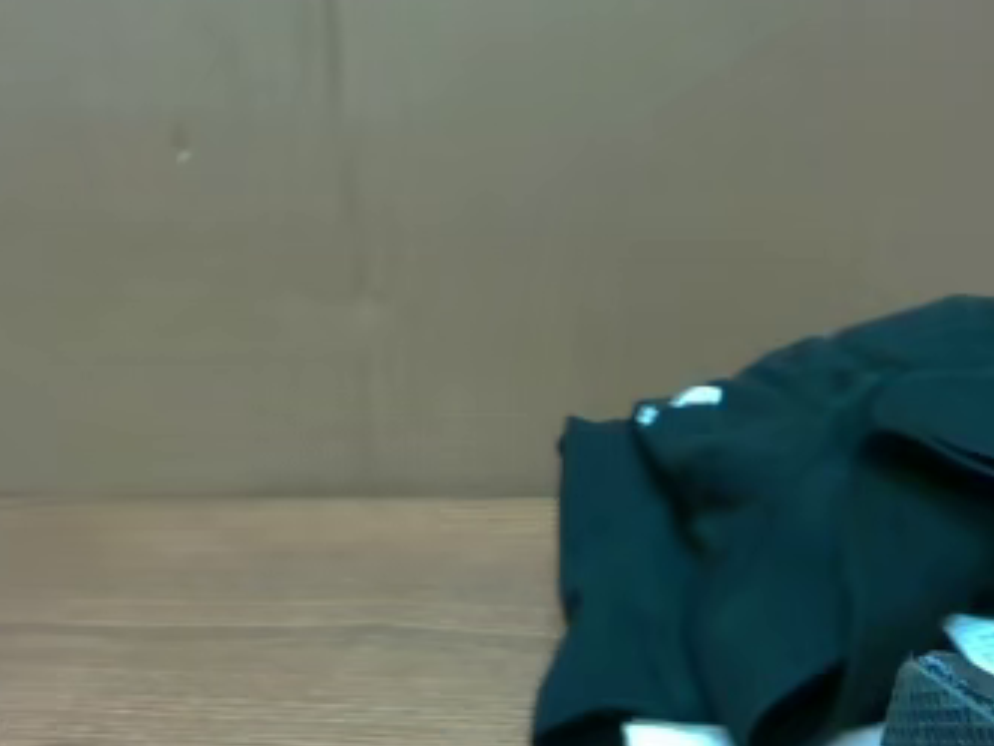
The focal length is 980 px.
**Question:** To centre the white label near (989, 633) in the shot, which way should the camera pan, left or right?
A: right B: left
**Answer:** A

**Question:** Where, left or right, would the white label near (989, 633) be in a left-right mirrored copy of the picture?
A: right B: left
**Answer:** B

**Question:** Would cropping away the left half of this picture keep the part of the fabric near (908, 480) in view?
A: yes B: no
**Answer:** A

